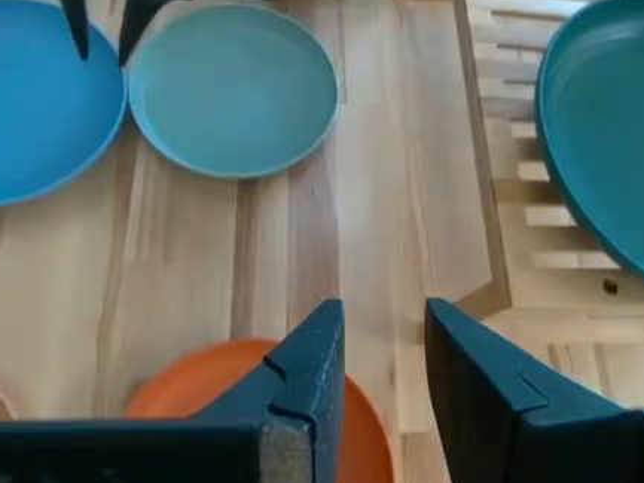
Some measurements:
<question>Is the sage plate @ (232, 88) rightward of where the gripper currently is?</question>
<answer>Nope</answer>
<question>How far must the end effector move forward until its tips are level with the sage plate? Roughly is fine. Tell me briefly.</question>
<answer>15 inches.</answer>
